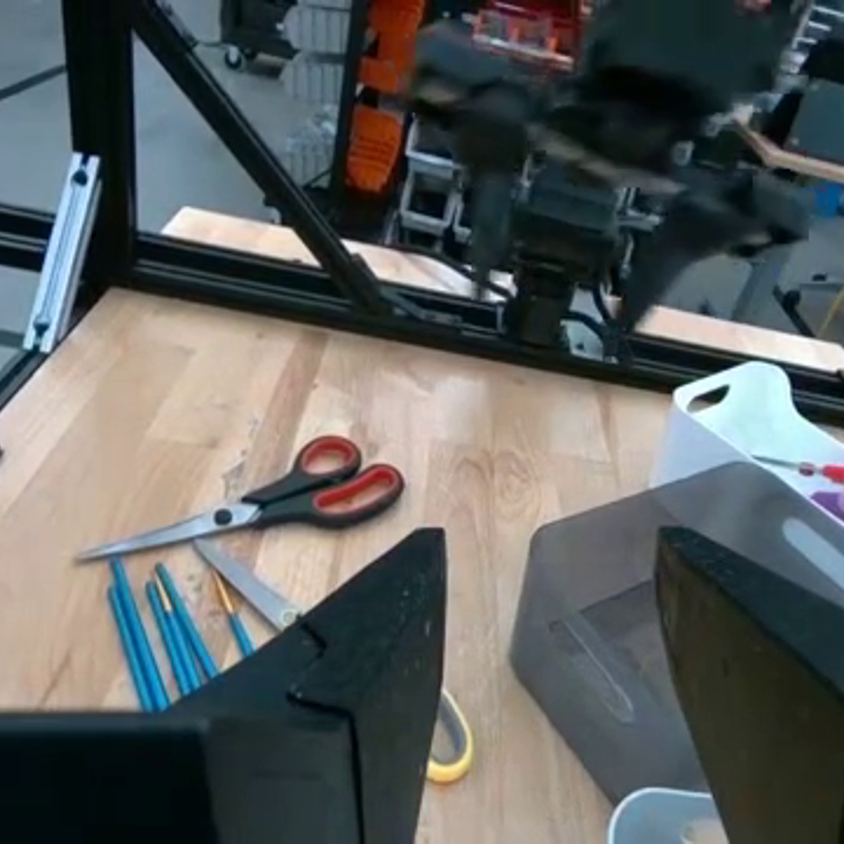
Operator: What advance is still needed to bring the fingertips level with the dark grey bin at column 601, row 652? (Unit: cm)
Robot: 20.0 centimetres
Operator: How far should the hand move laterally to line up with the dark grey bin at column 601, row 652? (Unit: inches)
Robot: right: 1.9 inches
